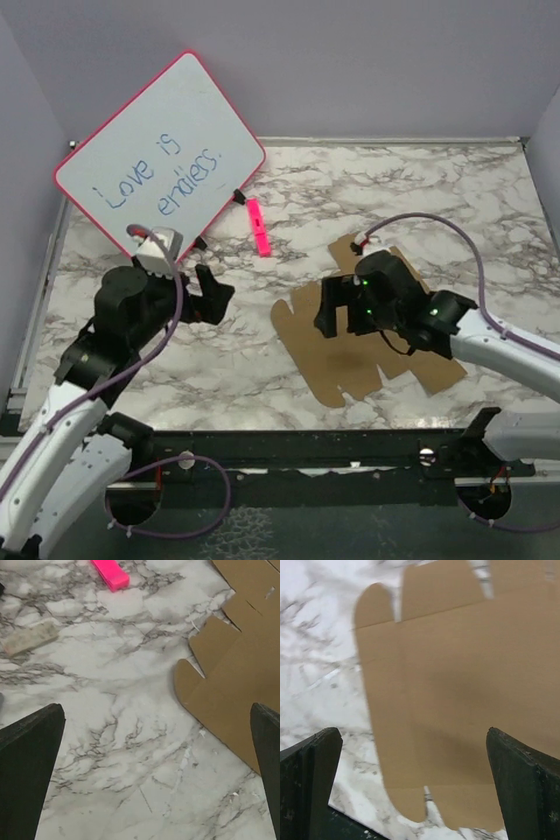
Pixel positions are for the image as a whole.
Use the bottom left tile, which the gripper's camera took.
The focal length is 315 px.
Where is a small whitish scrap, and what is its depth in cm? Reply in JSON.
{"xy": [30, 637], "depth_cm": 32.3}
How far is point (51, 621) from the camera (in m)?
0.348
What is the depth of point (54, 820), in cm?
28.8
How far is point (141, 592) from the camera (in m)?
0.399
